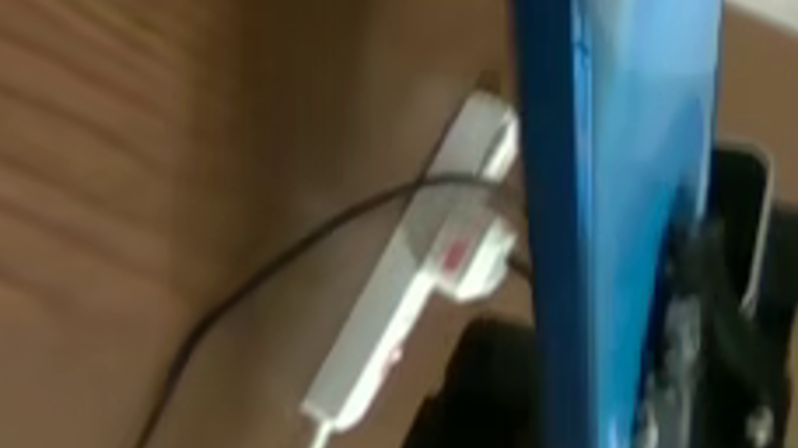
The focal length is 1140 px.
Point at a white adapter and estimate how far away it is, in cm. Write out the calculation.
Location: (446, 250)
Opposite edges: (387, 249), (476, 297)
Size in pixels = √((476 - 387)² + (297 - 249)²) = 101 px
Real size ≈ 5.6 cm
Distance from the camera = focal length · real size / size in pixels = 1140 · 5.6 / 101 = 63.2 cm
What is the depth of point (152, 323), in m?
0.41
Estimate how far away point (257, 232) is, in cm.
45.8
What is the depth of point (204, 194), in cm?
39.7
